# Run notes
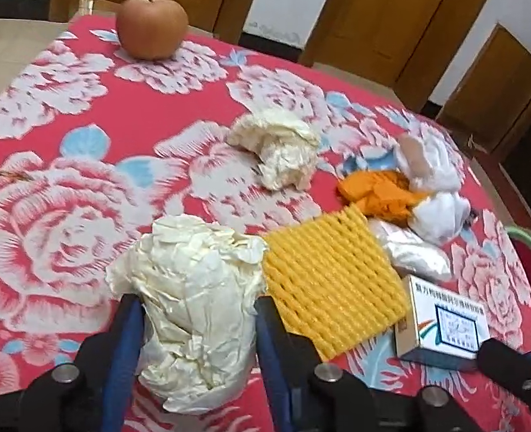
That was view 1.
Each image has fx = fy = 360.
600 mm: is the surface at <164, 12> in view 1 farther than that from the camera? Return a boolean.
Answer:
False
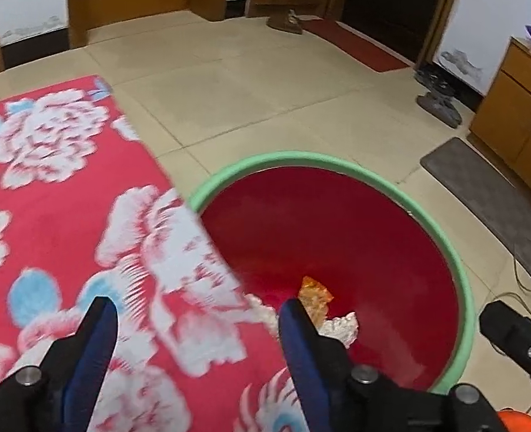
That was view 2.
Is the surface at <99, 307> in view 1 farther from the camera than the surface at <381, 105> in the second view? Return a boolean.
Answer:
False
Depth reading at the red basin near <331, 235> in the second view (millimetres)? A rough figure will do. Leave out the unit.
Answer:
388
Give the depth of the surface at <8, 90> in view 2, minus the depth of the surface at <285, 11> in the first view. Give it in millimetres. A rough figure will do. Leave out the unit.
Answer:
-454
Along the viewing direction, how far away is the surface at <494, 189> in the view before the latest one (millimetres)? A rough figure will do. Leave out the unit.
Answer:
2093
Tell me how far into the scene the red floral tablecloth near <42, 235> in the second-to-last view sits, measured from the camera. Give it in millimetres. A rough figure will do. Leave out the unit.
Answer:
159
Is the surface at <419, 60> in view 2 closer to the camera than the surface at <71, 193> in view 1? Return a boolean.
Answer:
False
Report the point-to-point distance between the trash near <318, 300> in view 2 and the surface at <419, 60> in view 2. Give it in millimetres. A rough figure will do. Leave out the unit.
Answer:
2255
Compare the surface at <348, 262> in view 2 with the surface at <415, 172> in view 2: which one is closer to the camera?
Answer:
surface at <348, 262> in view 2
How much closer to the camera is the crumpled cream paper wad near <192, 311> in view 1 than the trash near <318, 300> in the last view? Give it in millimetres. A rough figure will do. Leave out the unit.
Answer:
327
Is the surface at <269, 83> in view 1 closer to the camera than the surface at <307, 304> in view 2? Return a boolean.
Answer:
True
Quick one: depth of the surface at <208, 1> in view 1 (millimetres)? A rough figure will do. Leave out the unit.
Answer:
1709
